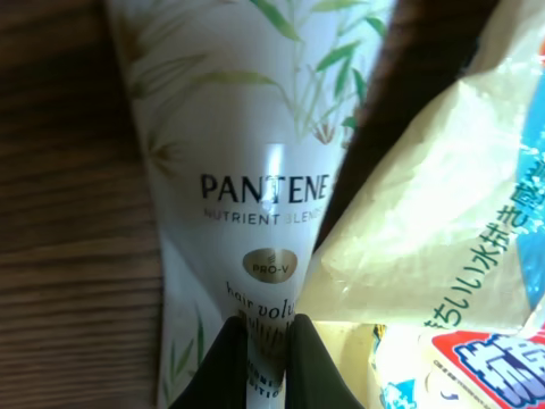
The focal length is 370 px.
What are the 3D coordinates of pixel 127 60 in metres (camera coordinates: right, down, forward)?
(-0.042, -0.042, 0.106)

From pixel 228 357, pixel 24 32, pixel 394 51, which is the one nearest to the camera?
pixel 228 357

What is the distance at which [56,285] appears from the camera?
0.129m

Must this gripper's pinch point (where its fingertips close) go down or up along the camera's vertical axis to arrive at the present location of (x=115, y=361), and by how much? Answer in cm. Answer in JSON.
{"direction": "down", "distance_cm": 2.9}

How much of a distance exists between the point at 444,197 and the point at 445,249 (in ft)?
0.066

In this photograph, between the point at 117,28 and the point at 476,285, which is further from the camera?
the point at 476,285

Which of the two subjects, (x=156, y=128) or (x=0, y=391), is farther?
(x=0, y=391)

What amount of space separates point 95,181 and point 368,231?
3.68 inches

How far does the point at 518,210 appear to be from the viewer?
0.135m

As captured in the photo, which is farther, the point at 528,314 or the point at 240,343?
the point at 528,314

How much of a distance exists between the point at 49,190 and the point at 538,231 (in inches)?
6.74

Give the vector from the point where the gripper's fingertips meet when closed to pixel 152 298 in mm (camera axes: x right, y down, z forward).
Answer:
(-41, 1, 42)

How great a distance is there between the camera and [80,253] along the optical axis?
0.126m

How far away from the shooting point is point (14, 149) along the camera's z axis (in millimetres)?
109

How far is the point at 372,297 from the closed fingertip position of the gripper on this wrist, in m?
0.058

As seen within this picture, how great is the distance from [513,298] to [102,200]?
15.4 cm

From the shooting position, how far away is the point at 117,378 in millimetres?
149

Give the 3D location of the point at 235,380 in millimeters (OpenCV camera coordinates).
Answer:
(-7, 33, 68)

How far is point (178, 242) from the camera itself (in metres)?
0.125

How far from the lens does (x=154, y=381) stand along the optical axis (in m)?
0.153

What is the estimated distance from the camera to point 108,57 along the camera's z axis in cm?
10.5

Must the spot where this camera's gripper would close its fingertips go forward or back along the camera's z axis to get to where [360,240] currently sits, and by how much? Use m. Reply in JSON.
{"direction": "forward", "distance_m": 0.037}

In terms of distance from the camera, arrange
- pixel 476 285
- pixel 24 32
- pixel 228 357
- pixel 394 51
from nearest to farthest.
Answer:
pixel 228 357 → pixel 24 32 → pixel 394 51 → pixel 476 285

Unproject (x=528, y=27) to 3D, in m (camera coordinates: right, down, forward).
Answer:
(0.080, -0.055, 0.118)

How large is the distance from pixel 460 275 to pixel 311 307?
57 millimetres

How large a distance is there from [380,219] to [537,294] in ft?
0.229

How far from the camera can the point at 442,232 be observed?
135 millimetres
